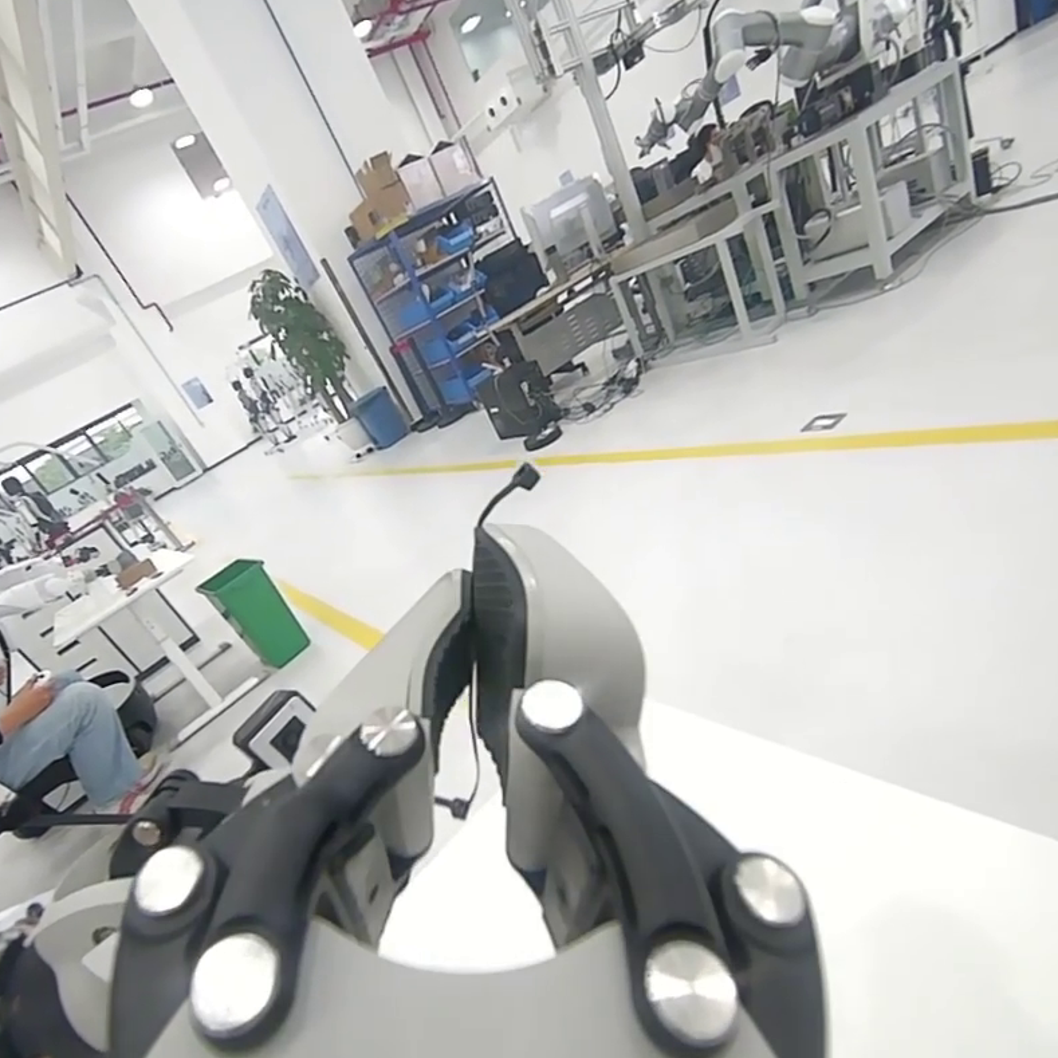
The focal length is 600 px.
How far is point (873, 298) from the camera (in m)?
2.971
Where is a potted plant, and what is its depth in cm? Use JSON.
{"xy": [301, 331], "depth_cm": 545.2}
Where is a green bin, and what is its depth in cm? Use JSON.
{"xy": [240, 593], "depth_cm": 249.8}
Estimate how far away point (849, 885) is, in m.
0.341
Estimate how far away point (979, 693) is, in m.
1.096
